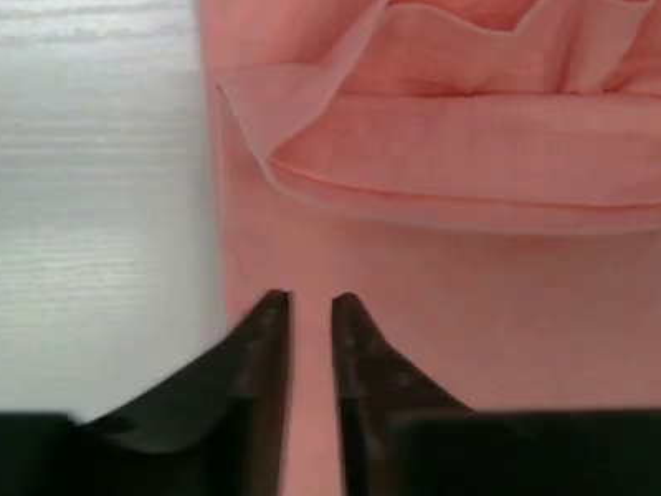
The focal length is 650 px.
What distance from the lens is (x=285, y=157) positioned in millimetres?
172

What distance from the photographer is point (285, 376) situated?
0.310ft

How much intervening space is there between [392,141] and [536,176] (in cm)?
4.2

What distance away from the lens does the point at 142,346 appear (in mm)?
219

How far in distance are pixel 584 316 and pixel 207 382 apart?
16.1cm

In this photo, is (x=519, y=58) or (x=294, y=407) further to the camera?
(x=519, y=58)

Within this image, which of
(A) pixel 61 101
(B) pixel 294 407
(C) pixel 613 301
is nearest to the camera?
(B) pixel 294 407

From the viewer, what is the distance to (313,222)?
201 millimetres

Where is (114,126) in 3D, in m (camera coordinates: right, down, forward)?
(-0.065, -0.037, 0.194)

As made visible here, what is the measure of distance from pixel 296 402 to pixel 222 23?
0.131 m

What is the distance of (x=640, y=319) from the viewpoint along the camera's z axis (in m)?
0.217

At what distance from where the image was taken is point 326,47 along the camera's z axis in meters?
0.182

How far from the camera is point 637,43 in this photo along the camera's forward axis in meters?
0.179

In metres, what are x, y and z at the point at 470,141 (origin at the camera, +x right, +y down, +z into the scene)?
(0.040, -0.030, 0.183)

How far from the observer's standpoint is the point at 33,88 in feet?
0.617

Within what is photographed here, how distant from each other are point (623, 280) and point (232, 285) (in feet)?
0.420

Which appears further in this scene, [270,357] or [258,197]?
[258,197]

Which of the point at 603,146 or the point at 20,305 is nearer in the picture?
the point at 603,146

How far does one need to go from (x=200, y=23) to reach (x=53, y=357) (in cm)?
11.9

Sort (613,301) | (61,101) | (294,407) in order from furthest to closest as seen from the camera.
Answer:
(613,301)
(61,101)
(294,407)

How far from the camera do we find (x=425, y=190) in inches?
7.04

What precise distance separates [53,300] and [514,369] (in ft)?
0.509

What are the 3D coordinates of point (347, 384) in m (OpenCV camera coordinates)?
(0.002, 0.019, 0.092)
